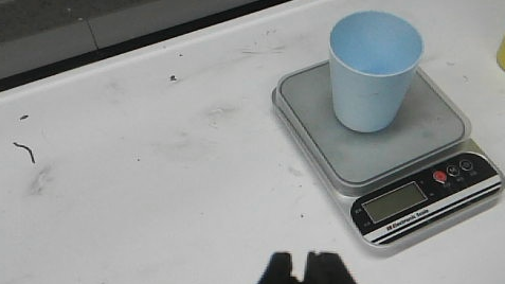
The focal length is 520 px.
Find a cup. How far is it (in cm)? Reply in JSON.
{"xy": [375, 46], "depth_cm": 45.0}
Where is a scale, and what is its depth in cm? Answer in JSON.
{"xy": [402, 181], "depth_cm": 45.2}
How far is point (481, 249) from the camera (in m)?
0.44
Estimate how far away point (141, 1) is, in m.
0.53
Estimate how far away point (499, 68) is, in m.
0.57
